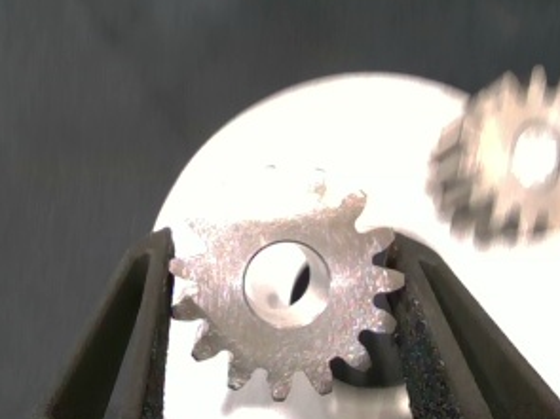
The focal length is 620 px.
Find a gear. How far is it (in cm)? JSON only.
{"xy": [524, 158], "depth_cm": 15.7}
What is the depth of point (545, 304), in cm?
18.1
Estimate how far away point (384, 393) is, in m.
0.180
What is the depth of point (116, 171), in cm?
18.8
